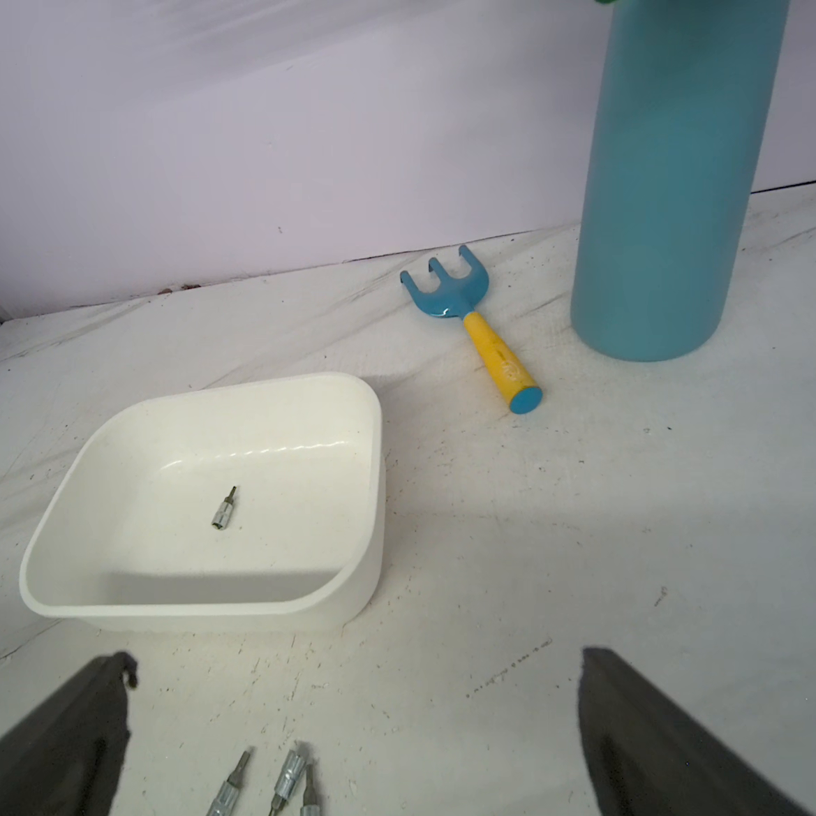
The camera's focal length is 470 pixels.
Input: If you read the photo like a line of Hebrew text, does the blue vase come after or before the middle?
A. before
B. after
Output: A
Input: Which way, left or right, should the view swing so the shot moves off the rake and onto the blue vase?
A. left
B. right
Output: B
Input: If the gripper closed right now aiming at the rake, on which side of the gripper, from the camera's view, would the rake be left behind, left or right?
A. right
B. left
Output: A
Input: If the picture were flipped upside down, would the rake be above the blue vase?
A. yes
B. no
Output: A
